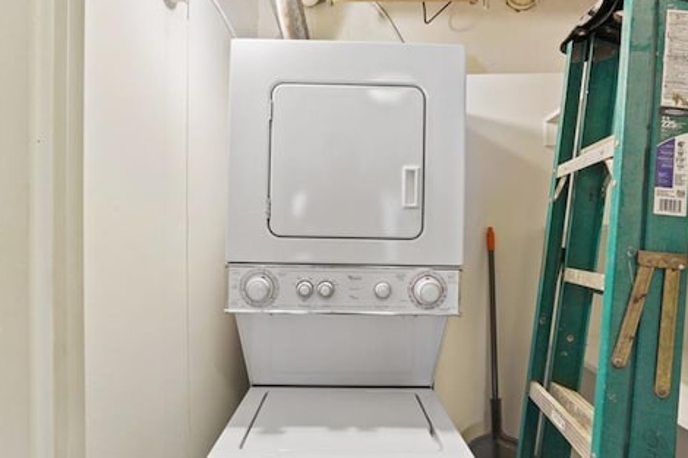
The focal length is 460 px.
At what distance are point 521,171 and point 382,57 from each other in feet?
2.96

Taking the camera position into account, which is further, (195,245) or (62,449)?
(195,245)

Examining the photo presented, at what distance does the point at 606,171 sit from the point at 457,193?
46 cm

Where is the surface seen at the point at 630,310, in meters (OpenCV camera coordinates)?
(0.66, 0.19, 1.05)

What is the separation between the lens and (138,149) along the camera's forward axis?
1.08 m

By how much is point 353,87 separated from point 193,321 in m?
0.92

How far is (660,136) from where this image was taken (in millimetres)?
1049

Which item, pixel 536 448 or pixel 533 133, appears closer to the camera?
pixel 536 448

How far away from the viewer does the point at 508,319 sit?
206cm

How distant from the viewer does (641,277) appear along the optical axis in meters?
1.05

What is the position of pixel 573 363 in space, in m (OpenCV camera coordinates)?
(0.72, 0.42, 1.43)

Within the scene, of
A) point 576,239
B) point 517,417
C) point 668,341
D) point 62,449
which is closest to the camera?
point 62,449

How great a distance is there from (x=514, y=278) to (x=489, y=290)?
0.16m

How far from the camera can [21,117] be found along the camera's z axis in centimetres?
72

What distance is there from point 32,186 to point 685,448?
76.4 inches

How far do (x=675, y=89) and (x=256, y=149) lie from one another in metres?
1.16

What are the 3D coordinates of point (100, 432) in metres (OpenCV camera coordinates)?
(-0.47, 0.39, 0.90)

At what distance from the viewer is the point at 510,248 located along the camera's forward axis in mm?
2069

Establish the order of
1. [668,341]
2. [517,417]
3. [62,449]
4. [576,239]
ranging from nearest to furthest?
1. [62,449]
2. [668,341]
3. [576,239]
4. [517,417]

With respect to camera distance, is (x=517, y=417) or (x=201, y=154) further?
(x=517, y=417)

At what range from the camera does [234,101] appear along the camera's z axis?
1.54 m

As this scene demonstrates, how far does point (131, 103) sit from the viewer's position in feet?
3.41

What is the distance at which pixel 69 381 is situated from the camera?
75 centimetres
